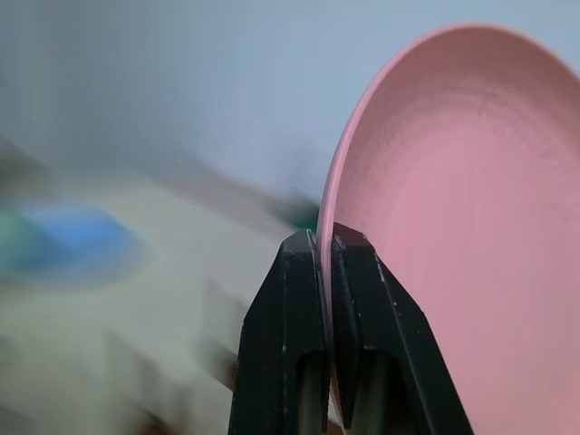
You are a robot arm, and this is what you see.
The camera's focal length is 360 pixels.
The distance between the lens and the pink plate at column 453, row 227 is 13.5 centimetres.
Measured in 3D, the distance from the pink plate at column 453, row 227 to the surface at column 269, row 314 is 9.8 centimetres.
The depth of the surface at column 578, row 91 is 15.1 centimetres.
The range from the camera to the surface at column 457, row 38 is 12.0 centimetres.
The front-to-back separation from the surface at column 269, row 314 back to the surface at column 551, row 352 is 7.8 centimetres.
